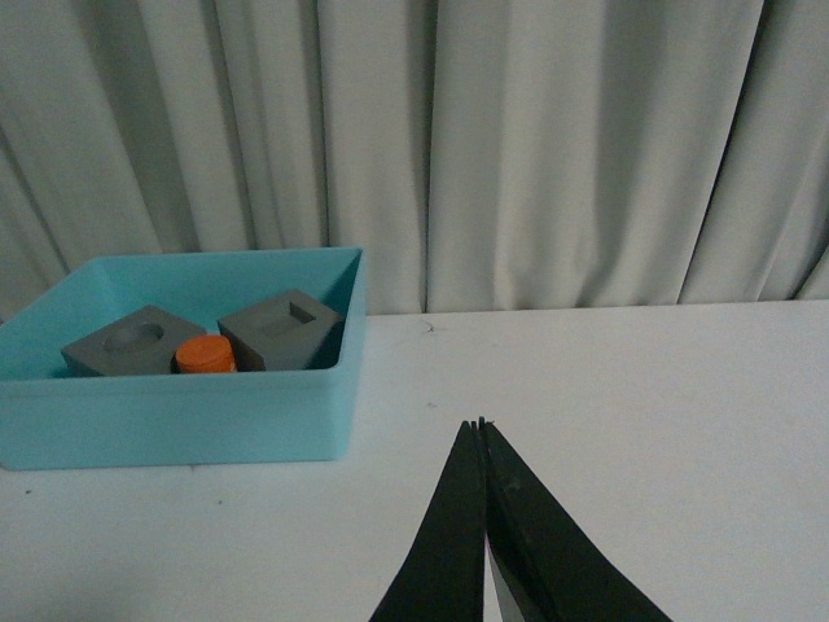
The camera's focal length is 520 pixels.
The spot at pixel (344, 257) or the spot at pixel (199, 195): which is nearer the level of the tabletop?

The spot at pixel (344, 257) is lower.

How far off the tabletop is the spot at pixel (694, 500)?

It's 0.0 inches up.

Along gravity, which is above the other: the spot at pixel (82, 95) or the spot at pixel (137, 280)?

The spot at pixel (82, 95) is higher.

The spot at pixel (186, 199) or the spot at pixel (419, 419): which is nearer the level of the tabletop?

It's the spot at pixel (419, 419).

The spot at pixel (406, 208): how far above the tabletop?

Its height is 5.4 inches.

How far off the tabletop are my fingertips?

I'd estimate 10.5 inches.

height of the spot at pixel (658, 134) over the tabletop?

Its height is 8.6 inches.

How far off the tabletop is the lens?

The camera is at 13.3 inches.

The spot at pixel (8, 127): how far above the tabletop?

It's 9.4 inches up.

